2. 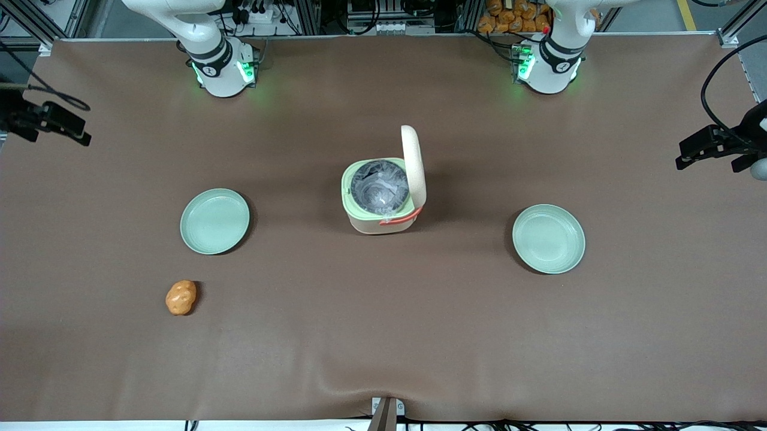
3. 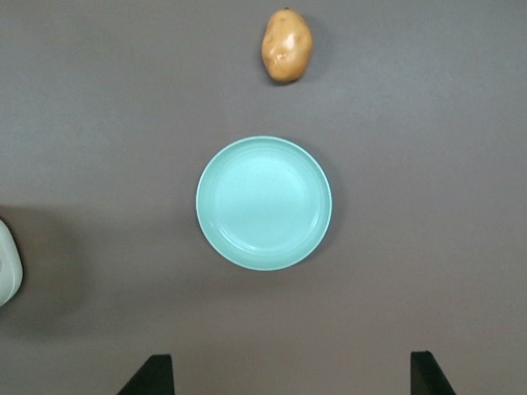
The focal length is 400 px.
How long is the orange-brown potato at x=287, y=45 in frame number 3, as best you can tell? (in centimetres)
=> 9.1 cm.
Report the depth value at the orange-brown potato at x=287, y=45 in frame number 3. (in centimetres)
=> 52.3 cm.
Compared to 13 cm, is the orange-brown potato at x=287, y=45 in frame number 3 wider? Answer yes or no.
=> No.
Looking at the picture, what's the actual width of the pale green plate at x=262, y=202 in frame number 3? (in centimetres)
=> 19.9 cm.
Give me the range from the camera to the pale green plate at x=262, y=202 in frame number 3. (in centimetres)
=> 60.1 cm.
